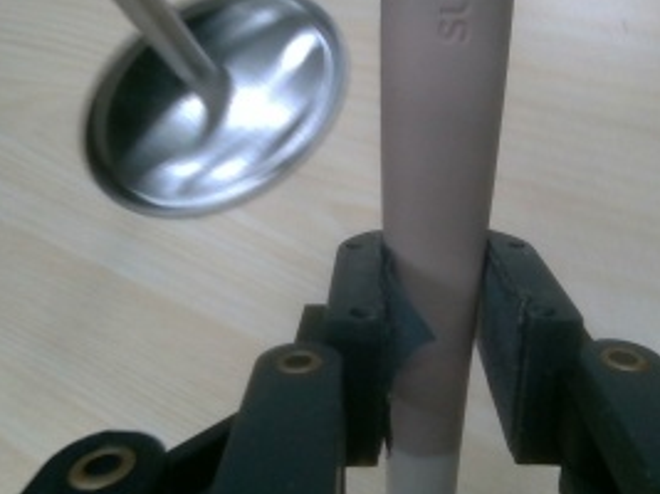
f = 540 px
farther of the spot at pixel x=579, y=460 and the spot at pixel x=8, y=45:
the spot at pixel x=8, y=45
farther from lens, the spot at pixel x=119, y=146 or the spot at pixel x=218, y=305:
the spot at pixel x=119, y=146
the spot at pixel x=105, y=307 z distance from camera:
25.2 centimetres
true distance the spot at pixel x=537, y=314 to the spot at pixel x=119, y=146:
25.5 centimetres
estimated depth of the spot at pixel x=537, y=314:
7.0 centimetres
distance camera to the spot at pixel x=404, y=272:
8.5 centimetres
